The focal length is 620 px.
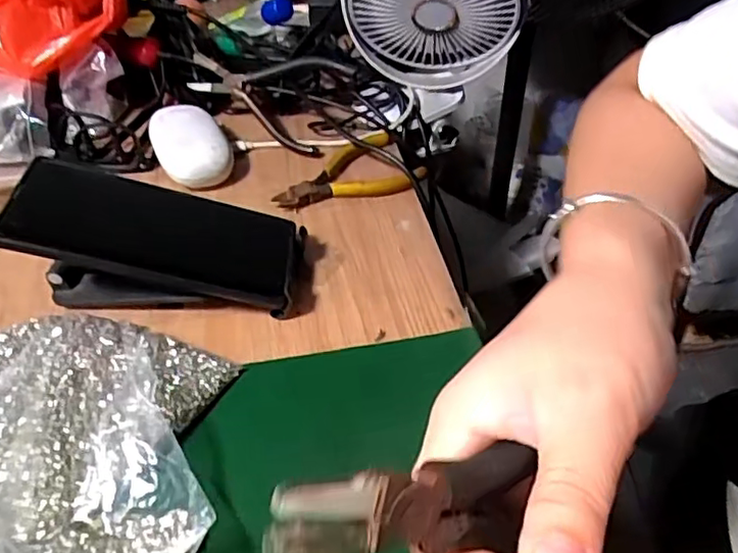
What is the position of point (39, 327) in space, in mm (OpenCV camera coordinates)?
(-177, 27, 344)

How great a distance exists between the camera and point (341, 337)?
38.2cm

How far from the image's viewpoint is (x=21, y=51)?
0.518 meters

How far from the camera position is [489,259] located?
0.873m

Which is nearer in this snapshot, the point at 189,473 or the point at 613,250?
the point at 613,250

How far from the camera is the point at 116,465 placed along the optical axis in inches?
12.04

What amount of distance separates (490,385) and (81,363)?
0.239 m

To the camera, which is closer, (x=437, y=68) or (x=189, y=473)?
(x=189, y=473)

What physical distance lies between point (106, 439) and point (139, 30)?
455 mm

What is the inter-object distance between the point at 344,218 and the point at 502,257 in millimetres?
455

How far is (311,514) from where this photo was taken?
0.147 m

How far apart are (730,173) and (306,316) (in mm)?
250

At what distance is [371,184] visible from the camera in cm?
48.2

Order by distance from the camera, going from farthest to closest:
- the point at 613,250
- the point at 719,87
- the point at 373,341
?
the point at 373,341 > the point at 719,87 > the point at 613,250

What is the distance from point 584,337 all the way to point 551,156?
1.291 meters

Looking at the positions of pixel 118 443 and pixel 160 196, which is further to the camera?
pixel 160 196

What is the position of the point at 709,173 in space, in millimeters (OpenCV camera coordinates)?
(171, -52, 306)

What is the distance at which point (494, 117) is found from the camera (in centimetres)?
139.6

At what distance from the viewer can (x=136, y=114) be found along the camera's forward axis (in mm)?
573

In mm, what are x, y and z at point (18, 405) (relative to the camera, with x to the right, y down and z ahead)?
(-172, 64, 316)

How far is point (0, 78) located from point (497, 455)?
21.08 inches

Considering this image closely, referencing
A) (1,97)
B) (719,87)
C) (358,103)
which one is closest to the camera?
(719,87)

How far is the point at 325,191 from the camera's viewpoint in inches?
18.90
